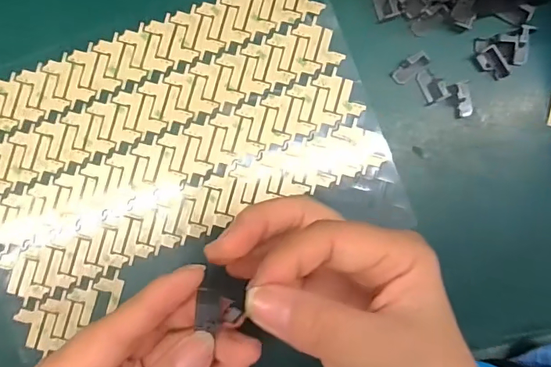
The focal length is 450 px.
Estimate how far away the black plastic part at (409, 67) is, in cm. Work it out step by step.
Opposite edges: (394, 81), (425, 53)
True size ≈ 2.6 cm
Size in pixels = √((425 − 394)² + (81 − 53)²) = 42 px
Distance = focal length × true size ÷ size in pixels = 450 × 2.6 ÷ 42 = 27.9 cm
